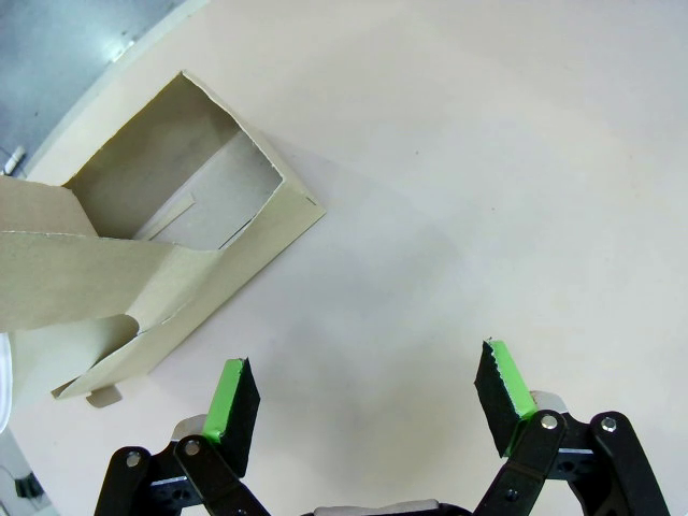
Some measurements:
Q1. Which is farther out, the surface at 356,119 or the surface at 139,46?
A1. The surface at 139,46.

Q2. So which is further, the surface at 510,31 or the surface at 509,366?
A2. The surface at 510,31.

Q3. how far away is the surface at 337,80 from the camera in this shot
A3. 247 mm.

Q4. For the log: distance between the surface at 509,366 and the surface at 510,31?
A4. 242 mm.

